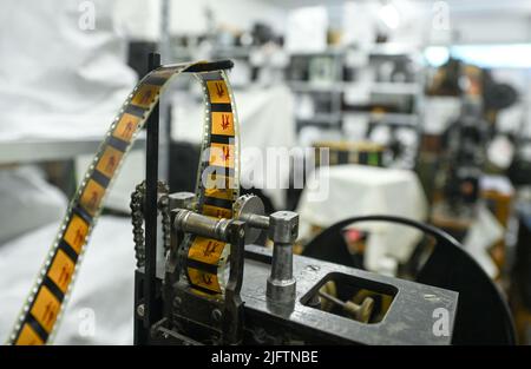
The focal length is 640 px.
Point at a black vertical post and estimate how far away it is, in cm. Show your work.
Location: (151, 209)
Opposite edges: (149, 329), (153, 53)
Size in the image = sqrt((153 - 149)**2 + (329 - 53)**2) = 276 px
True size ~ 17.0 cm
Distance from the camera = focal length * true size / size in the image = 640 * 17.0 / 276 = 39.4 cm
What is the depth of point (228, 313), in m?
0.384
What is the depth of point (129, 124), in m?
0.375
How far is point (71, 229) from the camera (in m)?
0.385
